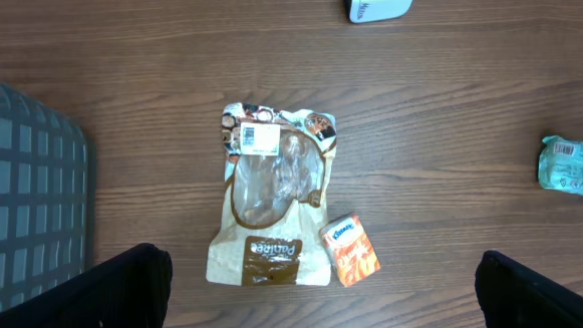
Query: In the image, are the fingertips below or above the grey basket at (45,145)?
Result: below
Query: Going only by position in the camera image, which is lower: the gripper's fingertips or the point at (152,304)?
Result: the point at (152,304)
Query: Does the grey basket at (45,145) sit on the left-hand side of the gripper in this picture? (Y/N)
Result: Y
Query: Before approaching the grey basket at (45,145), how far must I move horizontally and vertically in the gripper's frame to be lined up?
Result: 27.1 centimeters left and 6.4 centimeters down
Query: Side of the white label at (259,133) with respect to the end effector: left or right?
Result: left
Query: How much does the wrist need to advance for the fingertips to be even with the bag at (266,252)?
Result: 22.7 centimeters
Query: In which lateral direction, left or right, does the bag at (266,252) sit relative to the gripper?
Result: left
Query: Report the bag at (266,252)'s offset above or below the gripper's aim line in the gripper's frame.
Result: 21.4 centimeters down
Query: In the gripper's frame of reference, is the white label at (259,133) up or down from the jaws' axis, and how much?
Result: 9.2 centimeters down
